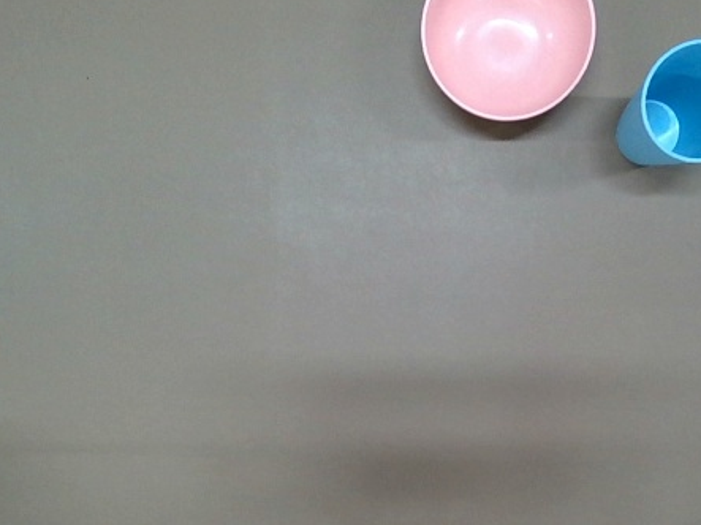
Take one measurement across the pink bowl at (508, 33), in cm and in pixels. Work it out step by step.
Actual size: about 13.2 cm
Edge pixels: (423, 45), (592, 45)
Size in the image = 592 - 423 = 169 px
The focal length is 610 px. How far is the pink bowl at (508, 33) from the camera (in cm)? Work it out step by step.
Depth = focal length * actual size / size in the image = 610 * 13.2 / 169 = 47.6 cm
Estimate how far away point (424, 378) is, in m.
0.564
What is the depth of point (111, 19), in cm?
52.3
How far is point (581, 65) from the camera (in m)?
0.470
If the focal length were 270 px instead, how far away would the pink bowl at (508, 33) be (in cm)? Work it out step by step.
Depth = focal length * actual size / size in the image = 270 * 13.2 / 169 = 21.1 cm
